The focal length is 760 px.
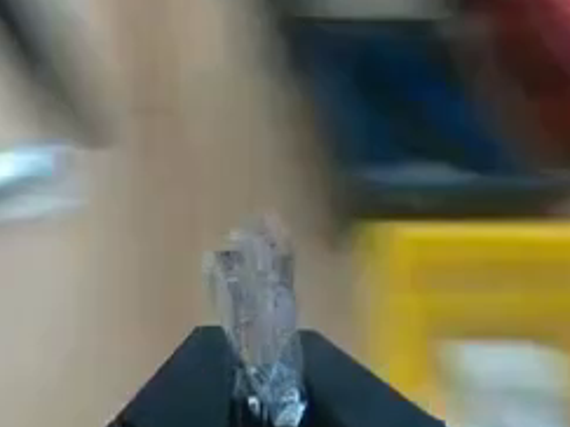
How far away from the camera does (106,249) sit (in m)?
0.27

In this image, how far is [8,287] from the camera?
25.5 centimetres

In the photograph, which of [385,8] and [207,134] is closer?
[207,134]

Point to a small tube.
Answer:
(261, 329)

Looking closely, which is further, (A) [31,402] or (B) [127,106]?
(B) [127,106]

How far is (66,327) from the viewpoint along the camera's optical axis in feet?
0.82

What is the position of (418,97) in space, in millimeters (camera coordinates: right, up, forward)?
(55, 49, 332)

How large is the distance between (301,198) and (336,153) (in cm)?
5.2

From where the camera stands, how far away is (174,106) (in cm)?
32.5

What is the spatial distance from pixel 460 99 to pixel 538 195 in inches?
3.74

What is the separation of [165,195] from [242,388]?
0.21 m

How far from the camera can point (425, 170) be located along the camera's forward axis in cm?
31.6

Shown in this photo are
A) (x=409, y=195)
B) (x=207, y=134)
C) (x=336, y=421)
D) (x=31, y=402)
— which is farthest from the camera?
(x=207, y=134)

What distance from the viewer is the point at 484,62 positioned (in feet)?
1.16

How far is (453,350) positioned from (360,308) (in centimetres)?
3.7

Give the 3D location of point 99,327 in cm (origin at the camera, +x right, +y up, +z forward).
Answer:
(-6.3, -3.9, 25.3)

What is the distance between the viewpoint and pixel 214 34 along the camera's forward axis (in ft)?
1.18

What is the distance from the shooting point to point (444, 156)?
1.055 feet
